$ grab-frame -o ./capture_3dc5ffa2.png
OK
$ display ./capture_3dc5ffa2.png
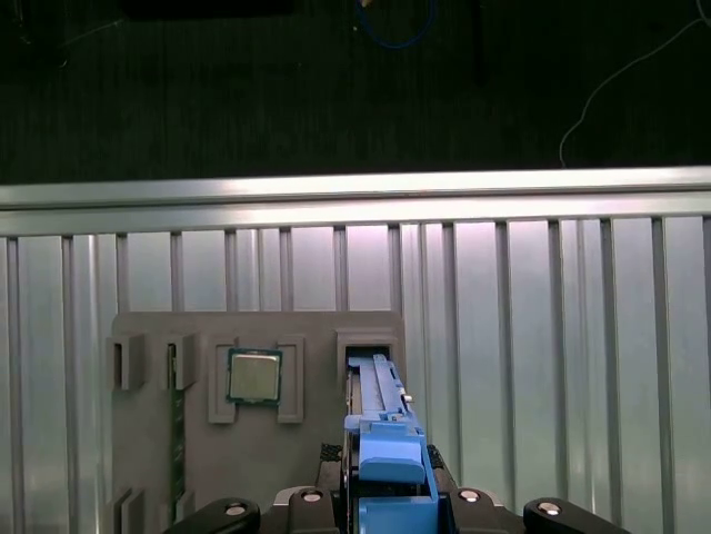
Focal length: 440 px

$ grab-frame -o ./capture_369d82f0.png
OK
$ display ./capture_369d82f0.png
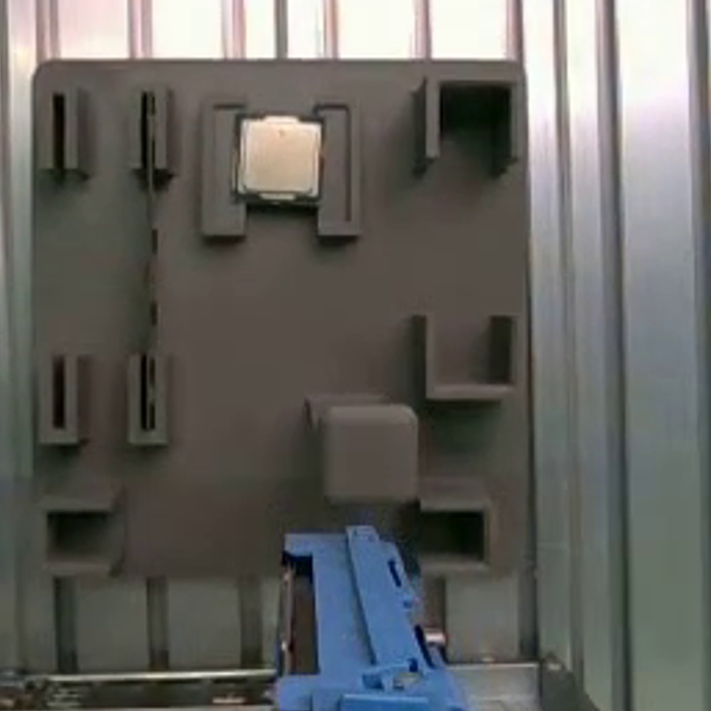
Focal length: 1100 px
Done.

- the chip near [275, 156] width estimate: 3.3 cm.
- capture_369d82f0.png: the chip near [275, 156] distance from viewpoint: 44.5 cm.
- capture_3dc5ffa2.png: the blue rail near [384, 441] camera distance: 13.4 cm.
